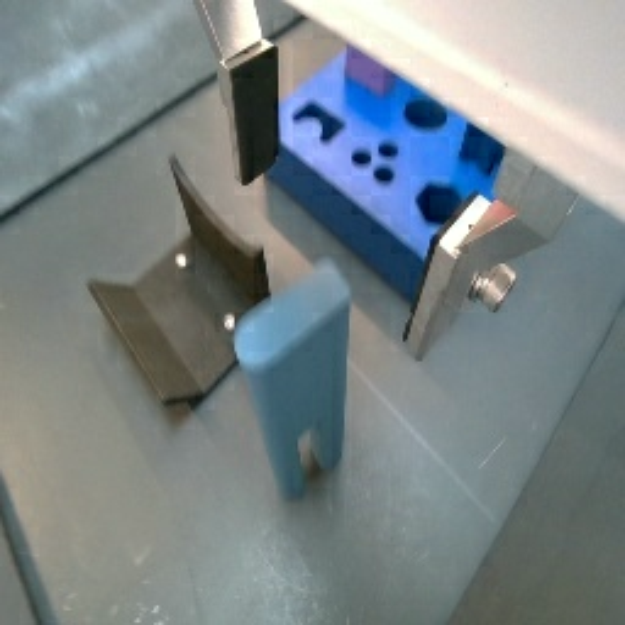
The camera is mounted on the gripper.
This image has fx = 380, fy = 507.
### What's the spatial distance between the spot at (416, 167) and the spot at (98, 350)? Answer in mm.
approx 310 mm

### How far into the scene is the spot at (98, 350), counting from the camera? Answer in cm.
33.8 cm, roughly.

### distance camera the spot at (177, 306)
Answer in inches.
Maybe 13.6 in.

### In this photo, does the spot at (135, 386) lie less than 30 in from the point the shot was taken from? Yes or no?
yes

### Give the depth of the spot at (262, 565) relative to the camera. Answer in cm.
It's 25.8 cm away.

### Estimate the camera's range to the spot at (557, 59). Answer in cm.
It's roughly 6.0 cm from the lens.

